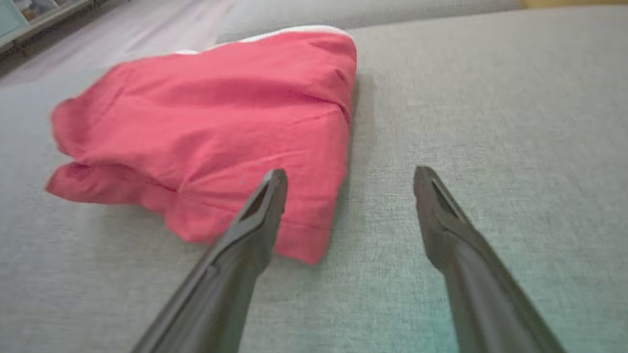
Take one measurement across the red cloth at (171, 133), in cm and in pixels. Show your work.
Actual size ≈ 16.4 cm
Edge pixels: (52, 123), (346, 150)
Size in the image = sqrt((346 - 52)^2 + (150 - 123)^2) = 295 px
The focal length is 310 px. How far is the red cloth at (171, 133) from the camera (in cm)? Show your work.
Depth = focal length * actual size / size in the image = 310 * 16.4 / 295 = 17.2 cm
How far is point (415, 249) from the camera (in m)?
0.149
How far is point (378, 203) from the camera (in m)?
0.168
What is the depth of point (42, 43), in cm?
205.1
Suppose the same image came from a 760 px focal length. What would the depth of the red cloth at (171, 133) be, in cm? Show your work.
Depth = focal length * actual size / size in the image = 760 * 16.4 / 295 = 42.3 cm
